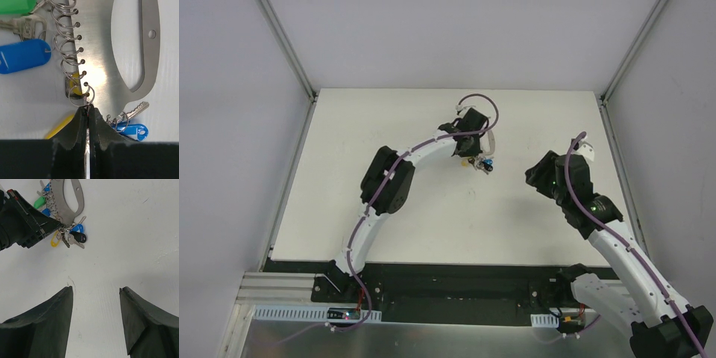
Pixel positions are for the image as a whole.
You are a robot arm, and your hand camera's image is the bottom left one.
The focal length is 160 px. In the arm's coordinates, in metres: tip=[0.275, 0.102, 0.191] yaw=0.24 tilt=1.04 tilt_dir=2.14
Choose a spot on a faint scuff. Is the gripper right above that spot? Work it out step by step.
Faint scuff: at (70, 281)
Where the gripper would land: (142, 285)
Gap right in the image ≈ -0.169 m
Gap up in the image ≈ 0.006 m
Image right, in the arm's axes = (cos(yaw), sin(yaw)) = (cos(0.24), sin(0.24)) = (0.971, 0.238)
Image up, in the arm's axes = (-sin(yaw), cos(yaw)) = (-0.238, 0.971)
Move = gap right * image right + gap up * image up = -0.169 * (0.971, 0.238) + 0.006 * (-0.238, 0.971) = (-0.166, -0.034) m
Goal = tip + move = (0.275, 0.102) + (-0.166, -0.034) = (0.109, 0.068) m
Length of the move = sqrt((-0.166)^2 + (-0.034)^2) = 0.169 m
Lined up (within 0.02 m)? 0.169 >= 0.02, so no
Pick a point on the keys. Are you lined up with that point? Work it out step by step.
Keys: at (70, 236)
Where the gripper would land: (142, 285)
Gap right in the image ≈ -0.165 m
Gap up in the image ≈ 0.113 m
Image right, in the arm's axes = (cos(yaw), sin(yaw)) = (cos(0.24), sin(0.24)) = (0.971, 0.238)
Image up, in the arm's axes = (-sin(yaw), cos(yaw)) = (-0.238, 0.971)
Move = gap right * image right + gap up * image up = -0.165 * (0.971, 0.238) + 0.113 * (-0.238, 0.971) = (-0.187, 0.070) m
Goal = tip + move = (0.275, 0.102) + (-0.187, 0.070) = (0.088, 0.172) m
Length of the move = sqrt((-0.187)^2 + 0.070^2) = 0.200 m
Lined up (within 0.02 m)? 0.200 >= 0.02, so no
